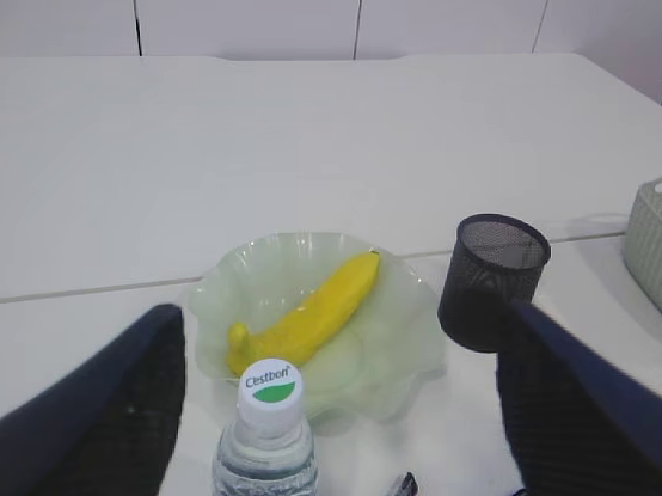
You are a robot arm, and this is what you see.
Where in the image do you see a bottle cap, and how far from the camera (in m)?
(269, 381), 0.293 m
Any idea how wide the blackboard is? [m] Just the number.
can't see any blackboard
